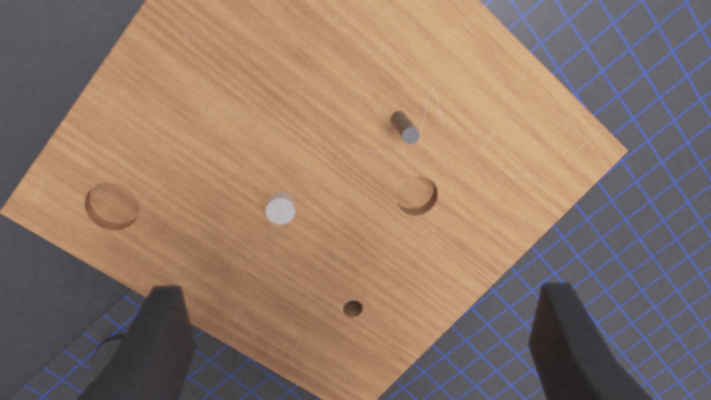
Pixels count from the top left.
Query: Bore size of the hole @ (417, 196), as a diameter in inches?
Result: 0.7 in.
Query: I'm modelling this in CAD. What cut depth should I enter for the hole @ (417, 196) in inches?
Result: 0.3 in.
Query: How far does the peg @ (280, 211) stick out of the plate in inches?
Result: 0.3 in.
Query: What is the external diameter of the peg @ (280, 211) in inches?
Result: 0.5 in.
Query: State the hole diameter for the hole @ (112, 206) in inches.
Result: 0.8 in.
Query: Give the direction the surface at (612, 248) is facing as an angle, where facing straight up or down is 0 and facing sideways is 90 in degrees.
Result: 0 degrees.
